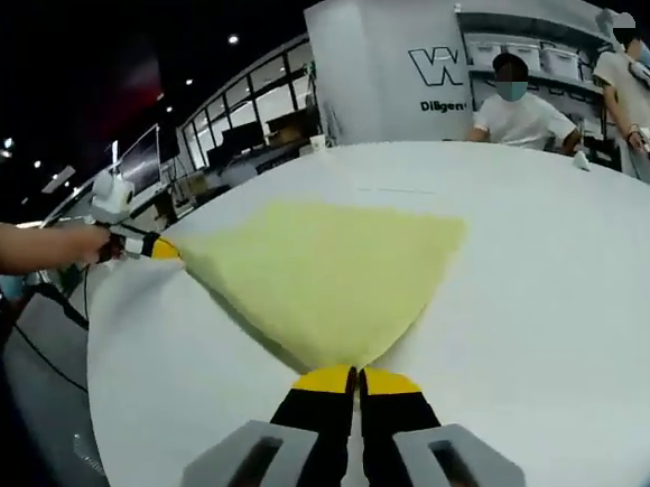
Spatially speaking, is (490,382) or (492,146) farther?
(492,146)

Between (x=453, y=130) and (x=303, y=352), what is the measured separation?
2.73m

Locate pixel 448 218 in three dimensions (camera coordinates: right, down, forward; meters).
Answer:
(0.157, -0.034, 0.274)

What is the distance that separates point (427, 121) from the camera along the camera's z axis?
7.265ft

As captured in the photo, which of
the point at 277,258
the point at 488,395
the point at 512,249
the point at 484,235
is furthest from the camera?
the point at 277,258

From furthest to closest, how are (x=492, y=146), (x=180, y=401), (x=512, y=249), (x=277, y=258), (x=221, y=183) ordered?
(x=221, y=183) → (x=492, y=146) → (x=277, y=258) → (x=512, y=249) → (x=180, y=401)

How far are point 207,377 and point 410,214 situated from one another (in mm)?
303

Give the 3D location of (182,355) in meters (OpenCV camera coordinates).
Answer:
(-0.143, 0.104, 0.182)

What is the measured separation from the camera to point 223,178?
2.56 m

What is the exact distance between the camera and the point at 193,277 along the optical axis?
1.030 feet

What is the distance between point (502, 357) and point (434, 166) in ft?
1.65

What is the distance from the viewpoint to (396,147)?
2.766 feet

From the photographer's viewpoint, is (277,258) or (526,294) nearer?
(526,294)

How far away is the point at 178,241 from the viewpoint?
497mm

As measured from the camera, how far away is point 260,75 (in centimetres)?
357.5

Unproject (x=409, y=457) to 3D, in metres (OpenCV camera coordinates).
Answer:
(0.020, 0.056, 0.040)

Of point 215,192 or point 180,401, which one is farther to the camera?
point 215,192

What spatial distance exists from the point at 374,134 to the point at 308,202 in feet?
7.97

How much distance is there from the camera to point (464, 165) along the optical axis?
1.584ft

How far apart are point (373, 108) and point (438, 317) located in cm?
271.8

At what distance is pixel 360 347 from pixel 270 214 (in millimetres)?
353

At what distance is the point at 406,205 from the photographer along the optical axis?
1.103 ft

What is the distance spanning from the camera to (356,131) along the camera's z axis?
2.54 m
